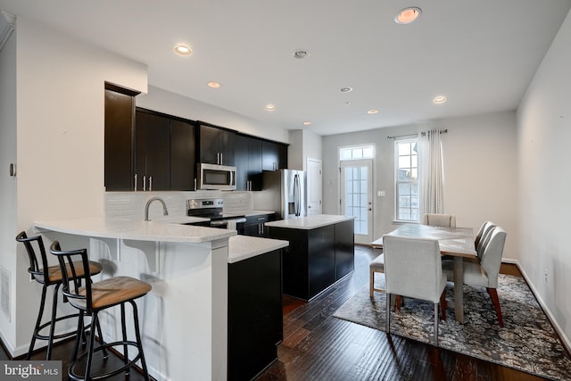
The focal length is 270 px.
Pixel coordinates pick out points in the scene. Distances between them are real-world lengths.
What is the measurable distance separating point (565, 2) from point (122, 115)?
3.88m

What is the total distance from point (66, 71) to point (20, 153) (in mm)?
807

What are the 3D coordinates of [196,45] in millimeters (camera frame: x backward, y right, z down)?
(-2584, -840, -1376)

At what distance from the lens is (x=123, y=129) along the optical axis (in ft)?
9.32

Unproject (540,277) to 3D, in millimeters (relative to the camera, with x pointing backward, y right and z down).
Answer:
(-3098, 2889, 981)

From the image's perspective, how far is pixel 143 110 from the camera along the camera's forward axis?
358 cm

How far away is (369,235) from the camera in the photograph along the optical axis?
6223mm

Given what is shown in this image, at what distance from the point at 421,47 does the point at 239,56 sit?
1.78 metres

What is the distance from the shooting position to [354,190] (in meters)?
6.46

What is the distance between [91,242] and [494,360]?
348cm

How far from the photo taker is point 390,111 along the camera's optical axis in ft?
15.7

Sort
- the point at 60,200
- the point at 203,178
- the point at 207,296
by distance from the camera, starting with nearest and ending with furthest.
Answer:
the point at 207,296 < the point at 60,200 < the point at 203,178

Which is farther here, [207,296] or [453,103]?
[453,103]

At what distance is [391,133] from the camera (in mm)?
5949

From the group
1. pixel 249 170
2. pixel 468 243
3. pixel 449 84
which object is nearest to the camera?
pixel 468 243

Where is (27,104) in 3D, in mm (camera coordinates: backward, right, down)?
(-2158, -2041, -677)

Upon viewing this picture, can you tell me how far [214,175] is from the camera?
14.7ft

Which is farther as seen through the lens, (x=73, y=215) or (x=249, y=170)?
(x=249, y=170)

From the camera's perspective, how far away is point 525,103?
3896 mm

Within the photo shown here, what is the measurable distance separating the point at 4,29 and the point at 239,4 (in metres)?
1.98

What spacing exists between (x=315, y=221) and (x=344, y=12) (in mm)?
2343

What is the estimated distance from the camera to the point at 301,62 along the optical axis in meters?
2.94

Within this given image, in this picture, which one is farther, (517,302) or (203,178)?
(203,178)
